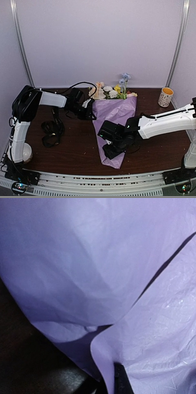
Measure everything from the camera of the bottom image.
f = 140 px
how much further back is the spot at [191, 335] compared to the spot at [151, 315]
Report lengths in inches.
1.3

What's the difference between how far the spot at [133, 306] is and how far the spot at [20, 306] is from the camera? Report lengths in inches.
1.1

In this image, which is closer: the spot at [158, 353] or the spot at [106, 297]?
spot at [106, 297]

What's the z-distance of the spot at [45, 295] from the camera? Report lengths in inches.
2.5

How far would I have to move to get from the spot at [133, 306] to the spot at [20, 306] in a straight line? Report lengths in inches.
2.8

